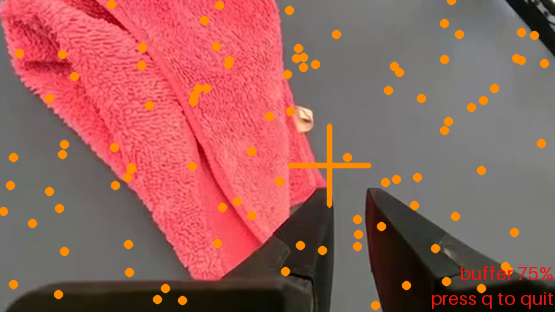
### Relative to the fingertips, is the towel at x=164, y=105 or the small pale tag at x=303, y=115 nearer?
The towel.

